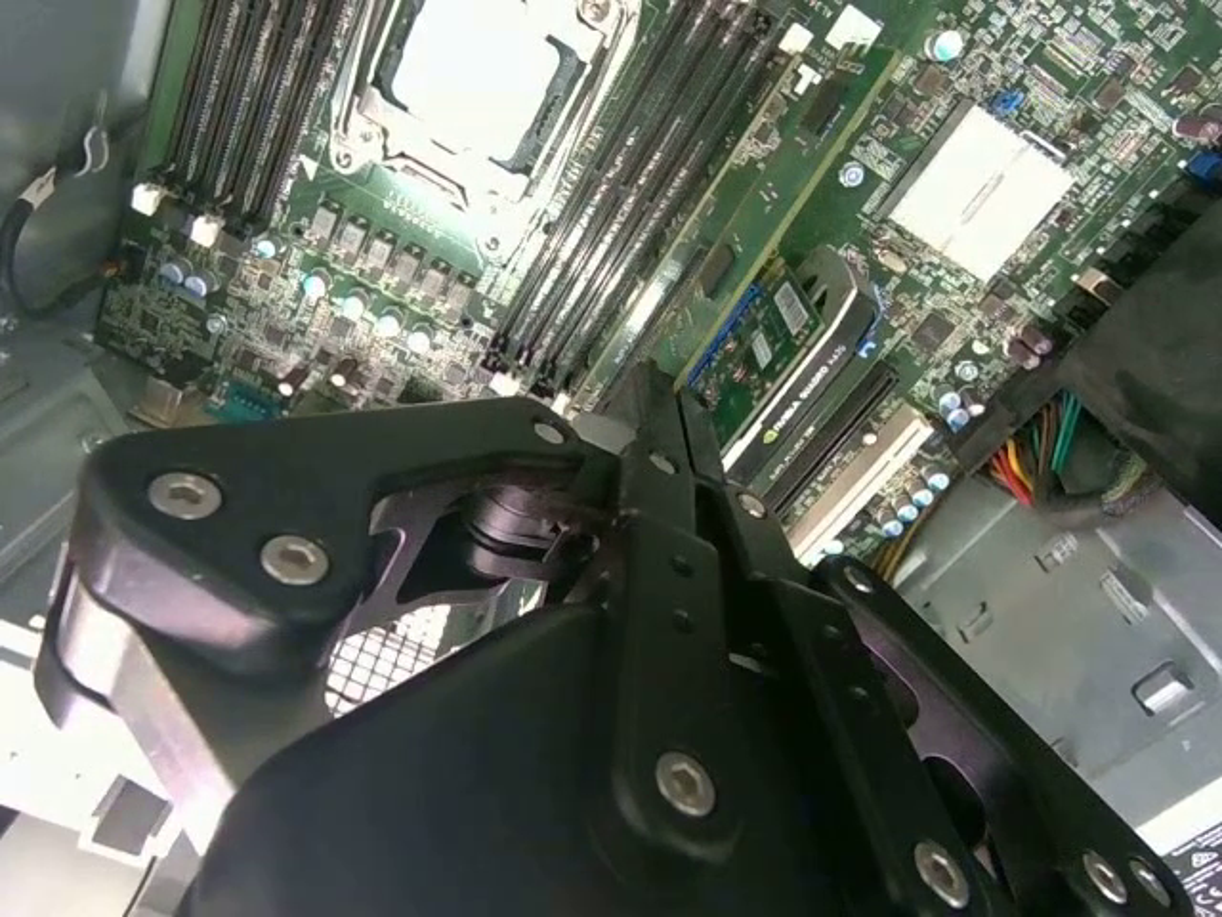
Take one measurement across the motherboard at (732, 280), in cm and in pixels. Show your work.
Actual span: about 35.5 cm
Edge pixels: (117, 280), (1112, 280)
Span in pixels = 1112 - 117 = 995 px
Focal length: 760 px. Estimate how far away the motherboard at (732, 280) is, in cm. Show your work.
Depth = focal length * actual span / span in pixels = 760 * 35.5 / 995 = 27.1 cm
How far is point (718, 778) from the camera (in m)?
0.067
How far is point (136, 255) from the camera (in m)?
0.274
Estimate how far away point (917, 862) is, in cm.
6.6
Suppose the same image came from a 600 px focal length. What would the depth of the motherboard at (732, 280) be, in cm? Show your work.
Depth = focal length * actual span / span in pixels = 600 * 35.5 / 995 = 21.4 cm
